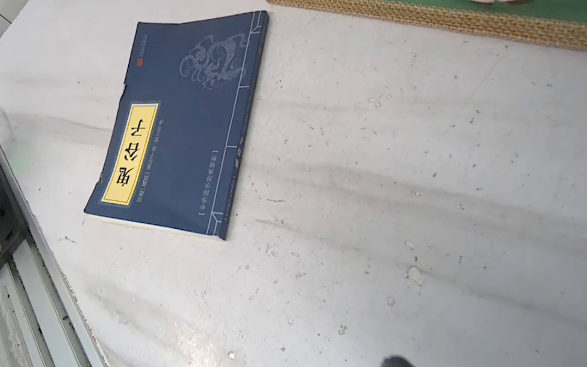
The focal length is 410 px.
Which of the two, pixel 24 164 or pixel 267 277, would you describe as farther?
pixel 24 164

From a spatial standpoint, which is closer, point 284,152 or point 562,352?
point 562,352

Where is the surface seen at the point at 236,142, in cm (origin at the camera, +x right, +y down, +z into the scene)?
(-4.5, -2.9, 30.4)

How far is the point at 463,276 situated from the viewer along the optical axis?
9.56 inches

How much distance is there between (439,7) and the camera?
29.0cm

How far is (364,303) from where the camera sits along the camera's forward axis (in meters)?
0.251

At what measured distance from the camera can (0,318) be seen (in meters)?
0.326

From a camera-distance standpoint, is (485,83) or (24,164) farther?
(24,164)

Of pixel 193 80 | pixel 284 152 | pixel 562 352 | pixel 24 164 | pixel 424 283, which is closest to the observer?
pixel 562 352

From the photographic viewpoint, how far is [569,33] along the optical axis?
0.262 m

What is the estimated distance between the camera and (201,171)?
30.4cm

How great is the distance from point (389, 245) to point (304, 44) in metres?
0.157

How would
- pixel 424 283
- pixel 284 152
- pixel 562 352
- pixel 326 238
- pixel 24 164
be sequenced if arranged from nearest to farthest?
pixel 562 352
pixel 424 283
pixel 326 238
pixel 284 152
pixel 24 164

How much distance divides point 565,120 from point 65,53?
18.64 inches

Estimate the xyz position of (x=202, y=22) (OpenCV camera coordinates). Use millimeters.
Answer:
(-84, -138, 355)

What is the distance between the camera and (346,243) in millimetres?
265

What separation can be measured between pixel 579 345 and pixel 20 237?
1.337ft

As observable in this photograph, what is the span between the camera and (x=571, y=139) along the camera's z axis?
0.252 metres

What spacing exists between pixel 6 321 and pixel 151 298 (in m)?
0.162

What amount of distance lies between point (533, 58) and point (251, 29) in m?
0.185

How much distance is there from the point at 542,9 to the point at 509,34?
19 mm

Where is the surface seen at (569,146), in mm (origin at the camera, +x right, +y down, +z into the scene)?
(131, -19, 251)

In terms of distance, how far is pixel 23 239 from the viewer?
35.6 cm
